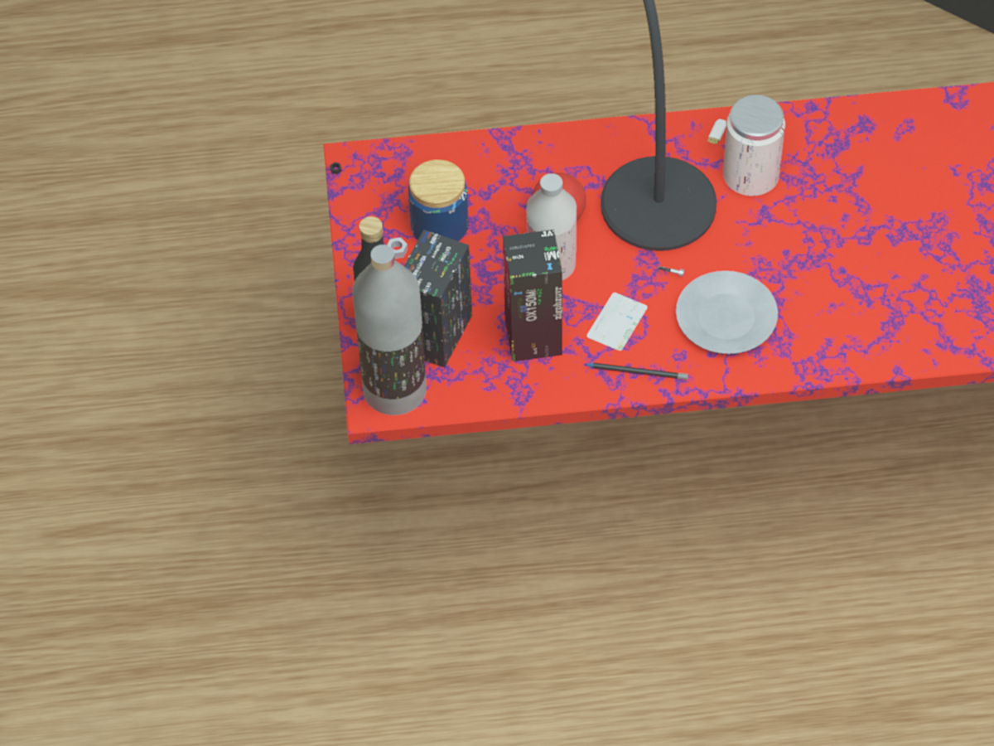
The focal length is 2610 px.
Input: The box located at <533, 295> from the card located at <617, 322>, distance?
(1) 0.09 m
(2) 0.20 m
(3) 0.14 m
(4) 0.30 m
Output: (2)
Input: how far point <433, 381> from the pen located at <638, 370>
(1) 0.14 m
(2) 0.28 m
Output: (2)
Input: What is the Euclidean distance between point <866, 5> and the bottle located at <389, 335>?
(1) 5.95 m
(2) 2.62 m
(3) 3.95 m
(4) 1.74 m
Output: (4)
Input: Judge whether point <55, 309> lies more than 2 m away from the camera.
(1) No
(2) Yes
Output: (2)
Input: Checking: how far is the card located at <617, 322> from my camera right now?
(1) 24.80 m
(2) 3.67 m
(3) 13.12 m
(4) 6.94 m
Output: (2)
